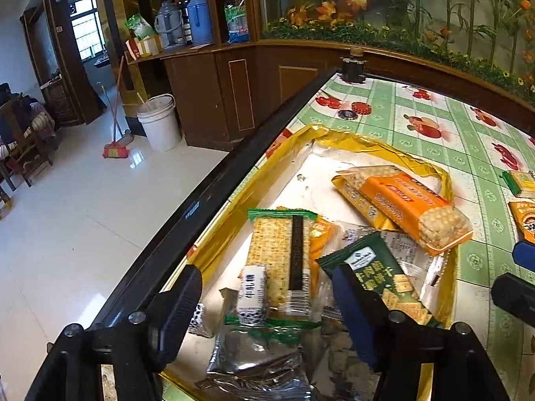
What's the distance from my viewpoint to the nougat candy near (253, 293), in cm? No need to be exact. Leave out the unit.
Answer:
13
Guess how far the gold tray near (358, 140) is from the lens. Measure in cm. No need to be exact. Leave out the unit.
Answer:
27
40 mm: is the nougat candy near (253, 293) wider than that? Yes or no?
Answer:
No
